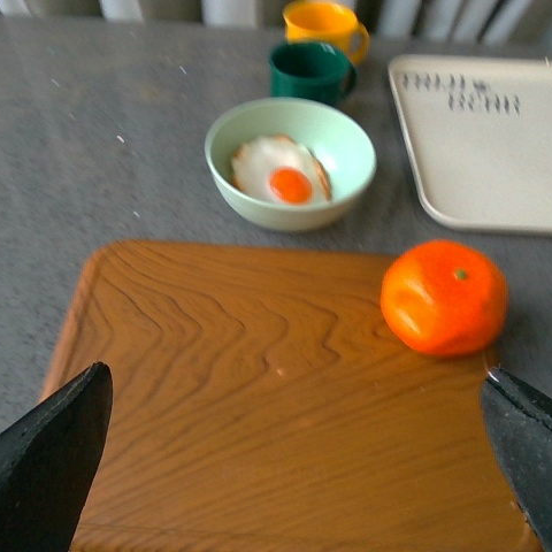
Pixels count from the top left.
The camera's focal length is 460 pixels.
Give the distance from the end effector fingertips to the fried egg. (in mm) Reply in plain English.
305 millimeters.
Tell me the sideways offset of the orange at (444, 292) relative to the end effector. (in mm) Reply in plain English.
My estimate is 103 millimeters right.
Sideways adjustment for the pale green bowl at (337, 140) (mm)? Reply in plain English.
Estimate: 66 millimeters right.
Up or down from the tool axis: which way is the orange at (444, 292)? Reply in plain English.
You'd move down.
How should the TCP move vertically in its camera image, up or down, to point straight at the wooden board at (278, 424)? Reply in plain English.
Go down.
